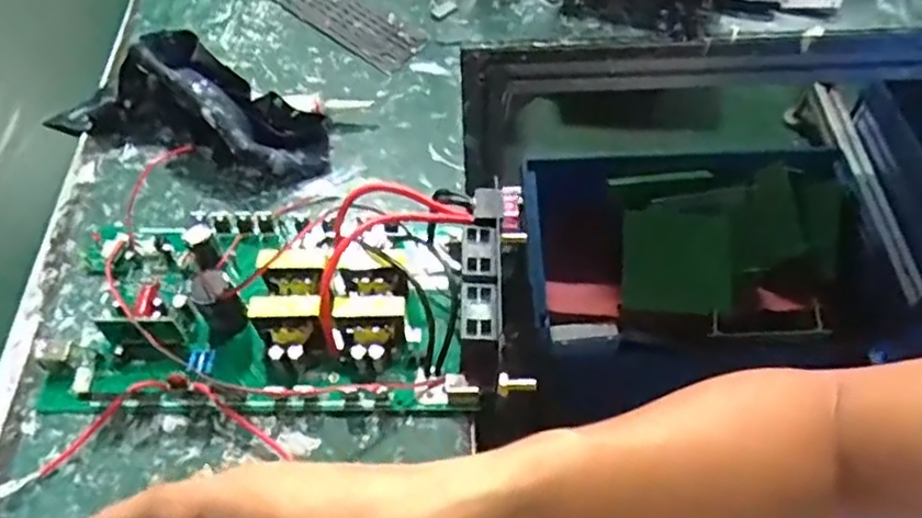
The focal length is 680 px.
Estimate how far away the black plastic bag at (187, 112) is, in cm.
48.8
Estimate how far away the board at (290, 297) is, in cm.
41.2
